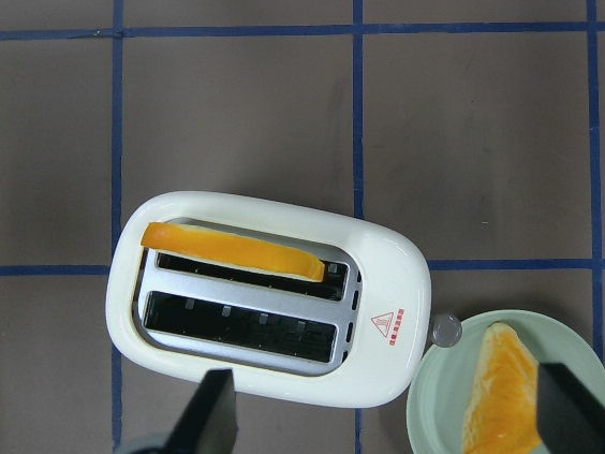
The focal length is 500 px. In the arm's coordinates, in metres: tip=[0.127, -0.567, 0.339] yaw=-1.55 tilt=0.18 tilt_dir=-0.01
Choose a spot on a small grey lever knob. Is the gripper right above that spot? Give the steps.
Small grey lever knob: pixel (444, 331)
Where the gripper would land: (364, 303)
Gap right in the picture ≈ 0.058 m
Gap up in the picture ≈ -0.023 m
Picture right, in the arm's axes = (cos(yaw), sin(yaw)) = (cos(-1.55), sin(-1.55)) = (0.021, -1.000)
Picture up, in the arm's axes = (-sin(yaw), cos(yaw)) = (1.000, 0.021)
Move = gap right × picture right + gap up × picture up = 0.058 × (0.021, -1.000) + (-0.023) × (1.000, 0.021) = (-0.022, -0.058) m
Target = tip + move = (0.127, -0.567) + (-0.022, -0.058) = (0.105, -0.625) m
Distance to move = √((-0.022)² + (-0.058)²) = 0.062 m
Lined up (within 0.02 m)? 0.062 ≥ 0.02, so no
